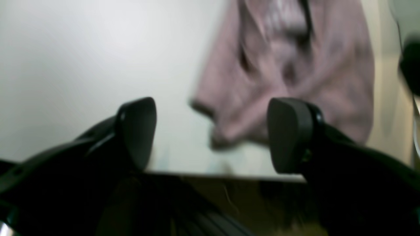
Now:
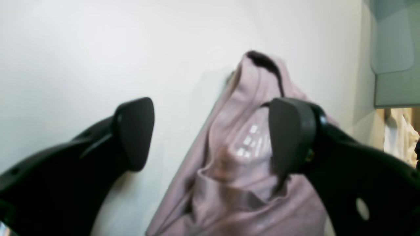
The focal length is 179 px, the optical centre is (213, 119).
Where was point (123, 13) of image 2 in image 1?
out of view
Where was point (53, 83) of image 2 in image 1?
out of view
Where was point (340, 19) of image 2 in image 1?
out of view
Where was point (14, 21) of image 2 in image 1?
out of view
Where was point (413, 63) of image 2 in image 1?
out of view
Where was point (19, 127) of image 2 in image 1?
out of view
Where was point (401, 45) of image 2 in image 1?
out of view
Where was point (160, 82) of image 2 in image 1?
out of view
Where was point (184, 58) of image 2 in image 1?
out of view
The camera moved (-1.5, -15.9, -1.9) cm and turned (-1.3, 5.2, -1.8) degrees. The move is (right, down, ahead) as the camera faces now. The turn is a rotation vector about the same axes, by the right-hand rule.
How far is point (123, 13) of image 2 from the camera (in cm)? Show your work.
Match in image 1: out of view, so can't triangulate
Depth by eye ~ 14.4 cm
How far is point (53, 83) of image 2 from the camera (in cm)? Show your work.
Match in image 1: out of view, so can't triangulate
Depth by eye ~ 12.0 cm
